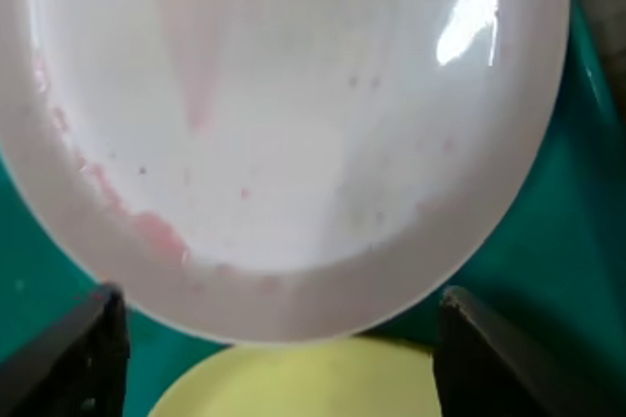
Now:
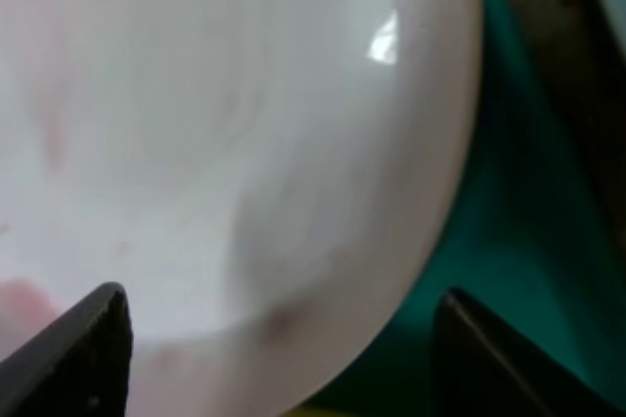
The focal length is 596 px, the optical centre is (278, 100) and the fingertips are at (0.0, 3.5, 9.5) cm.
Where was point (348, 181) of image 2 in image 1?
[441, 152]
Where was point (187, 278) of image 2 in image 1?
[293, 222]
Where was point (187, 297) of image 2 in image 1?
[291, 237]
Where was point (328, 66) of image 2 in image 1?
[433, 60]
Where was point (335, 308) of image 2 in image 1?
[415, 252]
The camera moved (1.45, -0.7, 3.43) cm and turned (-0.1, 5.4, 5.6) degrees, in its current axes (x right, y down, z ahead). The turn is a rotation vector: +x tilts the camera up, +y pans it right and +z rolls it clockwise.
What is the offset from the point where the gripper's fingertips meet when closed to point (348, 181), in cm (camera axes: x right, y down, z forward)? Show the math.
Same point in image 1: (441, 152)
Lens distortion: small
Without the rotation = (441, 152) rotated by (0.1, -5.4, -5.6) degrees = (386, 137)
Shift in y = 137 - 181 = -44 px
Pixels from centre = 137 - 100 = 37 px
Depth = (focal length * move down - pixels from centre * move ahead) / shift = (596 * (-0.7) - 37 * 3.43) / (-44) = (-417.2 - 126.91) / (-44) = -544.11 / (-44) = 12.4 cm
Right of the camera = (x - centre x) * depth / focal length = (348 - 278) * 12.4 / 596 = 1.5 cm
Down from the camera = (y - centre y) * depth / focal length = (181 - 100) * 12.4 / 596 = 1.7 cm
From the fingertips = (right, down, depth) - fingertips = (1.5, 1.7, 12.4) - (0.0, 3.5, 9.5) = (1.5, -1.8, 2.9) cm
Between the fingers? no
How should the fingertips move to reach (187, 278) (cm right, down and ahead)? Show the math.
Same point in image 1: (293, 222)
Lens distortion: small
Without the rotation = (293, 222) rotated by (0.1, -5.4, -5.6) degrees = (249, 222)
Shift in x = 249 - 187 = 62 px
Pixels from centre = 249 - 278 = -29 px
Depth = (focal length * move right - pixels from centre * move ahead) / shift = (596 * 1.45 - (-29) * 3.43) / 62 = (864.2 - (-99.47)) / 62 = 963.67 / 62 = 15.5 cm
Right of the camera = (x - centre x) * depth / focal length = (187 - 278) * 15.5 / 596 = -2.4 cm
Down from the camera = (y - centre y) * depth / focal length = (278 - 100) * 15.5 / 596 = 4.6 cm
From the fingertips = (right, down, depth) - fingertips = (-2.4, 4.6, 15.5) - (0.0, 3.5, 9.5) = (-2.4, 1.1, 6.0) cm
Between the fingers? no
